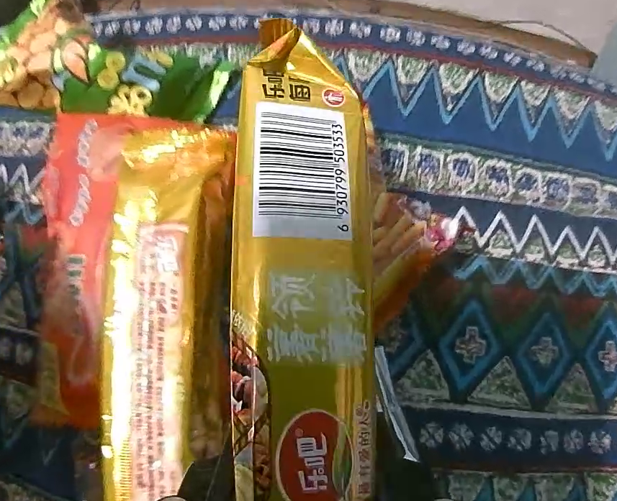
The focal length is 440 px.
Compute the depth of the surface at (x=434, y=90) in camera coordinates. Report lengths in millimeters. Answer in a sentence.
From where the picture was taken, the surface at (x=434, y=90) is about 222 mm away.

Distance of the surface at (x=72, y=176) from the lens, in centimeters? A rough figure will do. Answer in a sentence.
Along the camera's viewing axis, the surface at (x=72, y=176) is 18 cm out.

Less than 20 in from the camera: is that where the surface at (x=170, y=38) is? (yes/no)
yes

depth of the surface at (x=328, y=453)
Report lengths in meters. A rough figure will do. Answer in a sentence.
The distance from the camera to the surface at (x=328, y=453) is 0.08 m.

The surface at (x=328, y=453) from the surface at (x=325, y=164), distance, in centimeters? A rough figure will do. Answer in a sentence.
The Euclidean distance from the surface at (x=328, y=453) to the surface at (x=325, y=164) measures 6 cm.

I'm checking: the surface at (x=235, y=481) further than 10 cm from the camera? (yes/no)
no

